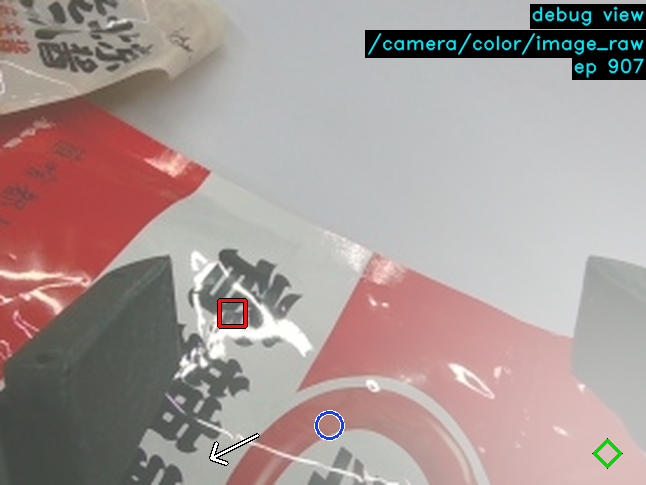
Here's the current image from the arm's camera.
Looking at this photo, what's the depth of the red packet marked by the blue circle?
About 0.127 meters
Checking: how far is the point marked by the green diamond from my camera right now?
About 0.125 meters
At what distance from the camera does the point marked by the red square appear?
About 0.137 meters
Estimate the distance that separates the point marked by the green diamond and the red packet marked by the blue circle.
About 0.071 meters
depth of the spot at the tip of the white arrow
About 0.118 meters
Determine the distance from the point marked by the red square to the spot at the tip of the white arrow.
About 0.037 meters
